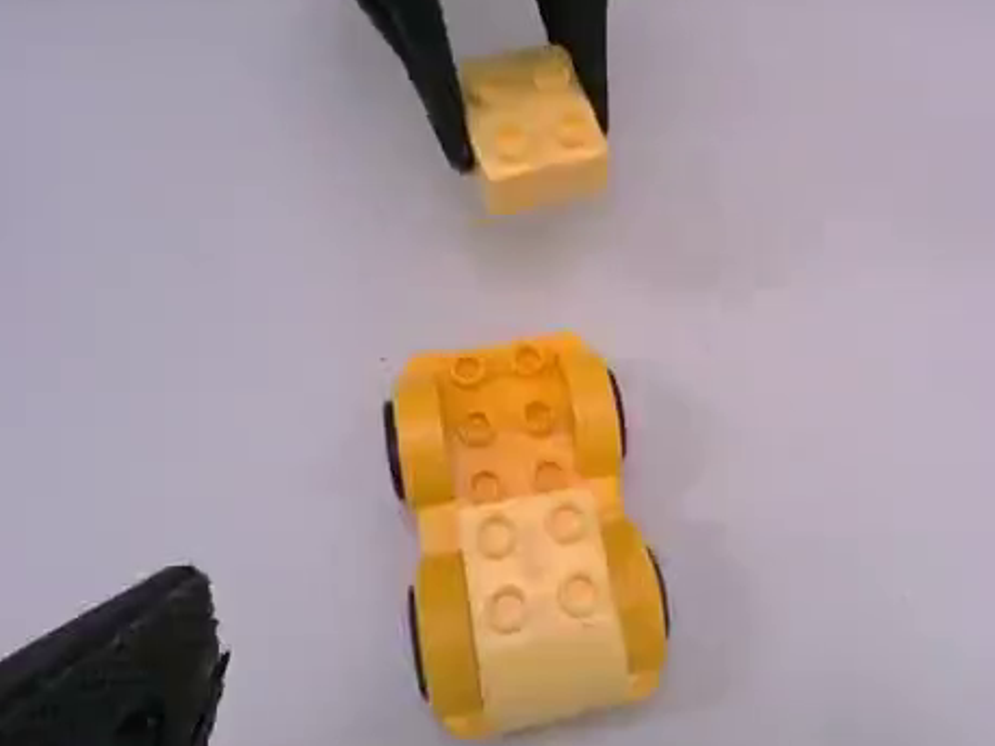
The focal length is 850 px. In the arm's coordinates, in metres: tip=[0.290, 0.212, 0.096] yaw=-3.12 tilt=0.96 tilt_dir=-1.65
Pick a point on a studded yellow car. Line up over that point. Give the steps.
Studded yellow car: pixel (536, 601)
Going straight down, the gripper lands at: (556, 684)
Error right in the picture ≈ -0.006 m
Error up in the picture ≈ 0.016 m
Picture right, in the arm's axes = (cos(yaw), sin(yaw)) = (cos(-3.12), sin(-3.12)) = (-1.000, -0.022)
Picture up, in the arm's axes = (-sin(yaw), cos(yaw)) = (0.022, -1.000)
Move = error right × picture right + error up × picture up = -0.006 × (-1.000, -0.022) + 0.016 × (0.022, -1.000) = (0.006, -0.016) m
Target = tip + move = (0.290, 0.212) + (0.006, -0.016) = (0.296, 0.196) m
Distance to move = √(0.006² + (-0.016)²) = 0.017 m
Lined up already (within 0.02 m)? 0.017 < 0.02, so yes
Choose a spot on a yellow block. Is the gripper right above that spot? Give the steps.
Yellow block: pixel (532, 116)
Going straight down, the gripper lands at: (556, 684)
Error right in the picture ≈ -0.013 m
Error up in the picture ≈ 0.127 m
Picture right, in the arm's axes = (cos(yaw), sin(yaw)) = (cos(-3.12), sin(-3.12)) = (-1.000, -0.022)
Picture up, in the arm's axes = (-sin(yaw), cos(yaw)) = (0.022, -1.000)
Move = error right × picture right + error up × picture up = -0.013 × (-1.000, -0.022) + 0.127 × (0.022, -1.000) = (0.016, -0.127) m
Target = tip + move = (0.290, 0.212) + (0.016, -0.127) = (0.306, 0.085) m
Distance to move = √(0.016² + (-0.127)²) = 0.128 m
Lined up (within 0.02 m)? 0.128 ≥ 0.02, so no
